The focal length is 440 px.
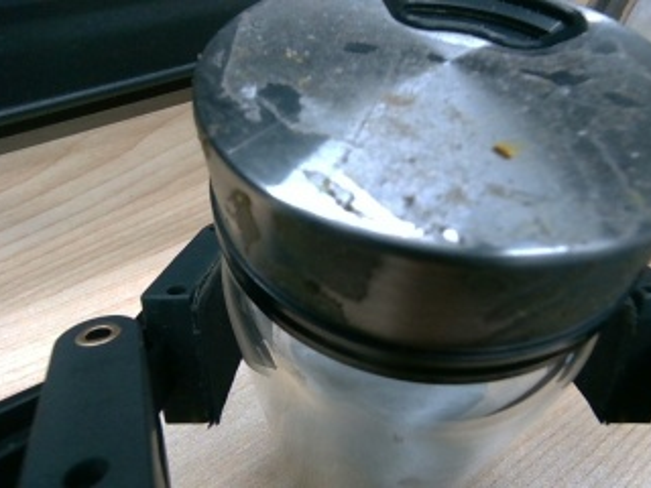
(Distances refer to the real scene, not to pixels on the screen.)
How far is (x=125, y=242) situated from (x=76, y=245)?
0.061 ft

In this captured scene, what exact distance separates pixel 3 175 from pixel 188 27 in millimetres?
154

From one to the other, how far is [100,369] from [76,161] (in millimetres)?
181

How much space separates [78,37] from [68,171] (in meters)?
0.13

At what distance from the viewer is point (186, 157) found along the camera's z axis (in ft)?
0.71

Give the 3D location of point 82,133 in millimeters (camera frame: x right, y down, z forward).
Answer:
(-122, -56, 228)

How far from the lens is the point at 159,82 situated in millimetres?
258

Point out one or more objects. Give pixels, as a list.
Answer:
- glass jar (413, 407)

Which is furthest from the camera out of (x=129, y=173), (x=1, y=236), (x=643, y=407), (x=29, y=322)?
(x=129, y=173)

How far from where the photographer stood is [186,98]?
9.94 inches

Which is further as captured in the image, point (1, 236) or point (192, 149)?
point (192, 149)

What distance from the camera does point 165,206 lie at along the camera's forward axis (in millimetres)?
195

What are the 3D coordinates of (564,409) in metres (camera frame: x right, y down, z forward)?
(0.077, 0.053, 0.136)

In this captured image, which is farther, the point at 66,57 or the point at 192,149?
the point at 66,57

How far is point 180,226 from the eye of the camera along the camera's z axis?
187 mm

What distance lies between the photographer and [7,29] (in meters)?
0.29

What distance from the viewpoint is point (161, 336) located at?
3.05 inches

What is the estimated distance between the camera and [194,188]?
20.3cm
